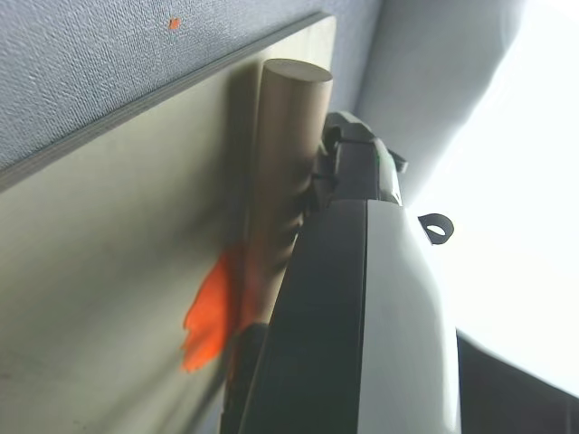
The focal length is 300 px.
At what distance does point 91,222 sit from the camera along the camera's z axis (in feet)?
0.263

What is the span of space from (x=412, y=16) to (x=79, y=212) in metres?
0.250

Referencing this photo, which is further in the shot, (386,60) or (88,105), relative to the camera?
(386,60)

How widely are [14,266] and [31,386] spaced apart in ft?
0.137

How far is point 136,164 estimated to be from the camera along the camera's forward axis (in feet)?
0.279

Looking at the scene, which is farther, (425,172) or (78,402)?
(425,172)

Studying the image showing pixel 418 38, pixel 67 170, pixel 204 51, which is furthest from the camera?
pixel 418 38

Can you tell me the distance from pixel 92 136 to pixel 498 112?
27.6cm

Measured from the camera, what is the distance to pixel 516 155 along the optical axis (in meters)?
0.259

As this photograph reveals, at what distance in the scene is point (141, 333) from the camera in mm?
121

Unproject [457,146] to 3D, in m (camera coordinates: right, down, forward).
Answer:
(0.133, -0.077, 0.268)

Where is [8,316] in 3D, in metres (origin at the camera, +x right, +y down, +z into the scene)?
(-0.072, 0.020, 0.069)

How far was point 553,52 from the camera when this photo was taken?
0.206 m

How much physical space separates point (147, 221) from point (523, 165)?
0.299 meters

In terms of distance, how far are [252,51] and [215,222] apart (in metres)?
0.071

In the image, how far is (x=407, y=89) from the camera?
251 millimetres

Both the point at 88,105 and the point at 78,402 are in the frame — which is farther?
the point at 78,402

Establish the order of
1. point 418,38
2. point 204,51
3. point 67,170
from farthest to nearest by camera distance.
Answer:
point 418,38 > point 204,51 > point 67,170

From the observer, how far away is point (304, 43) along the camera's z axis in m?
0.140

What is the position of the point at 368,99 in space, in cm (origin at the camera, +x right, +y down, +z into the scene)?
(5.3, -11.9, 26.8)

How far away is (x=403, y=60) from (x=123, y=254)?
24.4 cm

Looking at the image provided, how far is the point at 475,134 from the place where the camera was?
257mm

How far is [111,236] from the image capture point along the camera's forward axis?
0.088 meters
